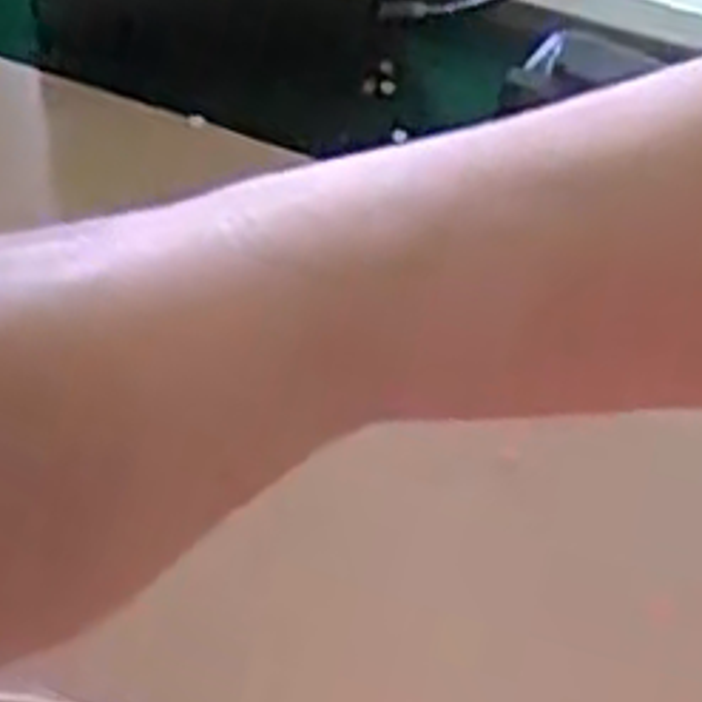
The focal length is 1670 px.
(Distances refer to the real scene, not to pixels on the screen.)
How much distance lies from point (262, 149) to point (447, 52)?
8.6 cm

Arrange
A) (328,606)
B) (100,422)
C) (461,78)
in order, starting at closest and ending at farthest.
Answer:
(100,422), (328,606), (461,78)

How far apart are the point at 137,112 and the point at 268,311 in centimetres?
36.3

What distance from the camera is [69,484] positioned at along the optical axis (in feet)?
0.771

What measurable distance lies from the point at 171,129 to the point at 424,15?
0.339 feet

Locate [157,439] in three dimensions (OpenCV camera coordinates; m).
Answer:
(-0.027, 0.012, 0.237)

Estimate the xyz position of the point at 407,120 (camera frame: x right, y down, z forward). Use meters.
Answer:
(0.021, -0.085, 0.618)

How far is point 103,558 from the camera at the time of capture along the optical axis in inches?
9.41

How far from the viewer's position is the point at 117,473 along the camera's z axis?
0.776ft

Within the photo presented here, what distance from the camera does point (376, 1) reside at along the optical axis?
59.6 centimetres

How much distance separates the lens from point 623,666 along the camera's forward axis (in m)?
0.476

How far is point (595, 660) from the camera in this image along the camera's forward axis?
1.562ft

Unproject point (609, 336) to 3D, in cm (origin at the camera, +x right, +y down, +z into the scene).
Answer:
(4.3, -0.3, 28.4)

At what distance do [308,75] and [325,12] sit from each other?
2.9 cm

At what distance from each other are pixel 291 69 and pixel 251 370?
393 mm

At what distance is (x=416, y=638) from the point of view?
18.39 inches

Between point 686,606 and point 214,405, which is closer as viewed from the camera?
point 214,405

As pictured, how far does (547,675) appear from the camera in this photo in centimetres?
47.4

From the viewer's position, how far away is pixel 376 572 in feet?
1.539

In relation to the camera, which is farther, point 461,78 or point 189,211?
point 461,78

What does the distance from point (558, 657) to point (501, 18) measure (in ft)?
0.826

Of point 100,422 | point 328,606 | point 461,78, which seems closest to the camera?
point 100,422

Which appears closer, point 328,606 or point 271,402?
point 271,402
